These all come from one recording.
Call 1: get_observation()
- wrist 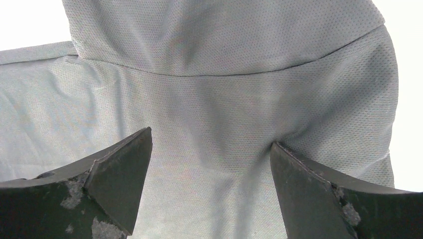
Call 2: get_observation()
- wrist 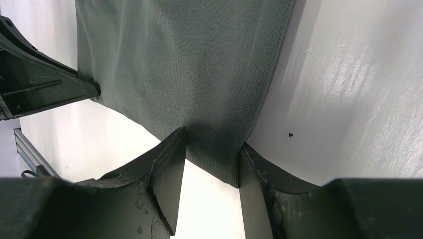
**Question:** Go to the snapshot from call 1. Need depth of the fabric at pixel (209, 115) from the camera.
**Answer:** Around 15.5 cm

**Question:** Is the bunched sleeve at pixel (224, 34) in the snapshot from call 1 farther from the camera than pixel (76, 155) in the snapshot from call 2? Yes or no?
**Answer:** No

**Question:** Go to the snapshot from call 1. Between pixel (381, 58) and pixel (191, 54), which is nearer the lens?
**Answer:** Pixel (381, 58)

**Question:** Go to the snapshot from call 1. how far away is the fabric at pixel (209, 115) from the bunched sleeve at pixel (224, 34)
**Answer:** Around 5.5 cm

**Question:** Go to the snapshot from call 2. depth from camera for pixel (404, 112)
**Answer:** Around 9.6 cm

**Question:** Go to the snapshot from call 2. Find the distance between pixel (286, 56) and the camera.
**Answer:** Around 12.3 cm

